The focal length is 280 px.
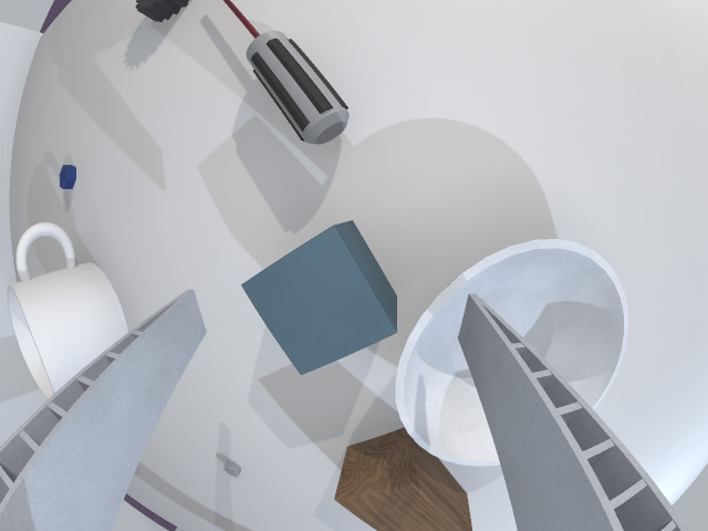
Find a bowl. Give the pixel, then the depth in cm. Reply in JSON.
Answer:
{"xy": [543, 309], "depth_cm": 10.5}

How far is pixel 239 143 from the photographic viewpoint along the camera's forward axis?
0.12 metres

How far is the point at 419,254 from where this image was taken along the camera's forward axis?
113mm

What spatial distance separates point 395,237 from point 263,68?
0.293ft

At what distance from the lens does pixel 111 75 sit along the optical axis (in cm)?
11.7

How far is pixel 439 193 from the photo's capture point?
107mm

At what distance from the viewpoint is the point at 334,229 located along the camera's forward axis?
0.08 meters

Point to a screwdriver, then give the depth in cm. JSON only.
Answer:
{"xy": [295, 85], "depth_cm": 8.6}

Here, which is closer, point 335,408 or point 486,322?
point 486,322

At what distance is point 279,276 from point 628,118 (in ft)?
0.62

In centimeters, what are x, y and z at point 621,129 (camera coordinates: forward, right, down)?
(8.3, 13.9, -7.0)

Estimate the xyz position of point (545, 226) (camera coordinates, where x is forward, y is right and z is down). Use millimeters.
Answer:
(102, 85, -17)

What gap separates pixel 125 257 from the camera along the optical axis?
0.461 feet

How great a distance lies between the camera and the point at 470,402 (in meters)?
0.12

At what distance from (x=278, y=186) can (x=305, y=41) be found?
7.4 cm

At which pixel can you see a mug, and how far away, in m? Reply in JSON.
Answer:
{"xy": [66, 312], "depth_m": 0.105}

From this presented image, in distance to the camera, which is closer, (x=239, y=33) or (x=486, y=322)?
(x=486, y=322)

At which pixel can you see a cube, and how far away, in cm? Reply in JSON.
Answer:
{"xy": [325, 299], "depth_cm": 8.3}

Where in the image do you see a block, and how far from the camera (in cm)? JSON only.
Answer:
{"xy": [401, 487], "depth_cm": 9.3}

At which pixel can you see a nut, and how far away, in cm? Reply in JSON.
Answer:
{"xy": [231, 468], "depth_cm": 15.8}

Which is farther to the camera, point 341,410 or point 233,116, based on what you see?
point 341,410

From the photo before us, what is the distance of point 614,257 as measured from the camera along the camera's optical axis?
0.319 ft

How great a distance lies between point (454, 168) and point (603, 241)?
0.286ft
